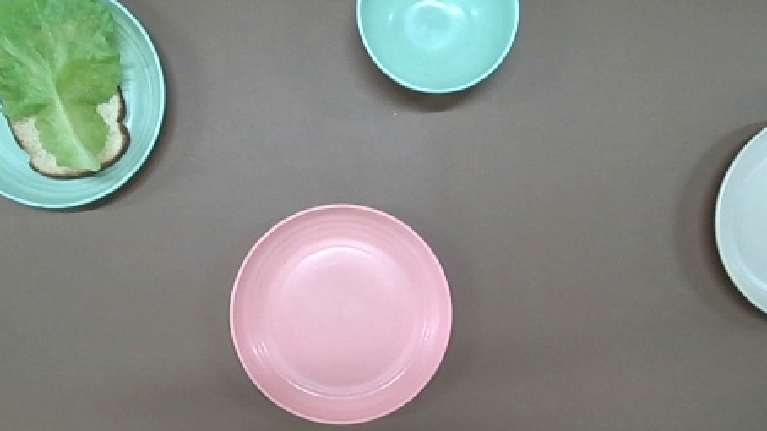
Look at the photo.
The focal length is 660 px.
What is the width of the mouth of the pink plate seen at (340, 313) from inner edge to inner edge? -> 18.0 cm
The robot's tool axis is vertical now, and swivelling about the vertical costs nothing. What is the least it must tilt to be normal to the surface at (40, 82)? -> 14 degrees
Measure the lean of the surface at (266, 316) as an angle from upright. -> 73 degrees
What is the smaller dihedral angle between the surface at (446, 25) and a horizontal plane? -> 6 degrees
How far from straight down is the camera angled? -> 4 degrees
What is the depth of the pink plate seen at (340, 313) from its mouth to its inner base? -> 1.6 cm
